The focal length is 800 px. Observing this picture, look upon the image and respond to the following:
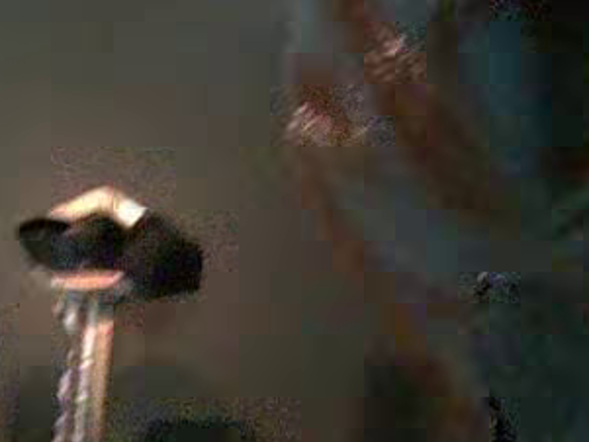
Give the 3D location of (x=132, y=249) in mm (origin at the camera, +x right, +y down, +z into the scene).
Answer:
(-29, 5, 138)

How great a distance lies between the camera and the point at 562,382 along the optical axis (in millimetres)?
84

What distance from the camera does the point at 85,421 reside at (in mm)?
130

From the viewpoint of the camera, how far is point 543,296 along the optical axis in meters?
0.091

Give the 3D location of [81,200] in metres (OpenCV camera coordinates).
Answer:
(-0.040, -0.004, 0.144)

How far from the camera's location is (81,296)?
0.137m

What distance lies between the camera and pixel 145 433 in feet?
0.430

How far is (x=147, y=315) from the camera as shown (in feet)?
0.456

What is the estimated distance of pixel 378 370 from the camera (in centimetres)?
14.0

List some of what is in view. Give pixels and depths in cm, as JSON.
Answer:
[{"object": "key", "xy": [81, 286], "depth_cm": 13.6}]

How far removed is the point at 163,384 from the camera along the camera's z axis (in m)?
0.135

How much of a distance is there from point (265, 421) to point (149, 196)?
1.83 inches
